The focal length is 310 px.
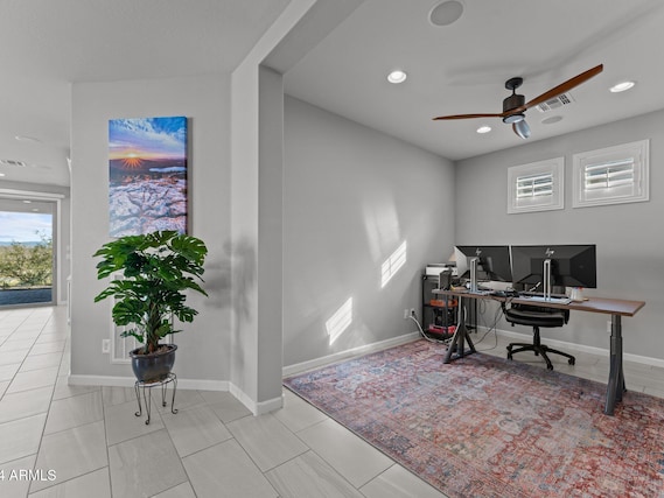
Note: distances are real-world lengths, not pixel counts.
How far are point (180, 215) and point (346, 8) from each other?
203 centimetres

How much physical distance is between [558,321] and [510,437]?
174cm

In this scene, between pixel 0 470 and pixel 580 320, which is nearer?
pixel 0 470

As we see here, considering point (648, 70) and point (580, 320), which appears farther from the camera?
point (580, 320)

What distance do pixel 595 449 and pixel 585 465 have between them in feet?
0.78

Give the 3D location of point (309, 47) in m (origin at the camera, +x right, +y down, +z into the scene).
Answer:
(-0.15, -1.36, 2.10)

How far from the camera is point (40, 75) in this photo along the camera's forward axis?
277 centimetres

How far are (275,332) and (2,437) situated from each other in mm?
1781

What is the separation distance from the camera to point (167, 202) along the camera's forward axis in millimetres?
2767

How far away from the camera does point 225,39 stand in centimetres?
229

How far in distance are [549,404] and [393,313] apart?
197cm

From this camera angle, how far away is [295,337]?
10.4 ft

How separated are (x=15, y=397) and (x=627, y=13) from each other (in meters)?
5.31

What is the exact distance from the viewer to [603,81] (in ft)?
8.87

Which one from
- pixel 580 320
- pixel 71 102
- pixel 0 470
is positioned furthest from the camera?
pixel 580 320

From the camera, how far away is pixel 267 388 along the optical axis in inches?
93.7

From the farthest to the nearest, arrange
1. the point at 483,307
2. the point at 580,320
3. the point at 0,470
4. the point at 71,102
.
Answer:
the point at 483,307, the point at 580,320, the point at 71,102, the point at 0,470

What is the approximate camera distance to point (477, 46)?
7.56 feet

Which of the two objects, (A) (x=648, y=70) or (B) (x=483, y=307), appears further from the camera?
(B) (x=483, y=307)

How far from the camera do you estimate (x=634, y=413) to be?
2285 millimetres

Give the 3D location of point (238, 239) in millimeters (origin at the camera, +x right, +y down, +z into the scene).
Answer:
(-774, -79, 2624)

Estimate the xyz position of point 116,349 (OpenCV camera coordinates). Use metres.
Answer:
(-1.91, 0.89, 2.84)

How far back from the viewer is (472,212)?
491cm
